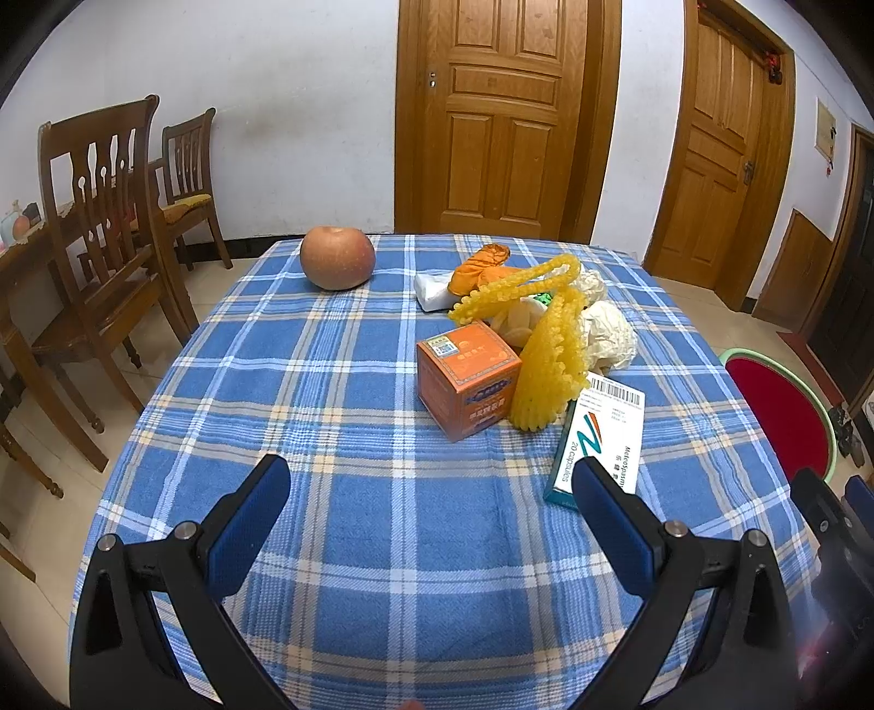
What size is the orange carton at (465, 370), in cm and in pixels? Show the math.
Physical size ≈ 6.1 cm
Edges: (449, 332), (490, 424)
Size in pixels = sqrt((490 - 449)^2 + (424 - 332)^2) = 101 px
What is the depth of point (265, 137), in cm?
121.8
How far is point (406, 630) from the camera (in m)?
0.12
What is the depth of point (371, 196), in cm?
145.0
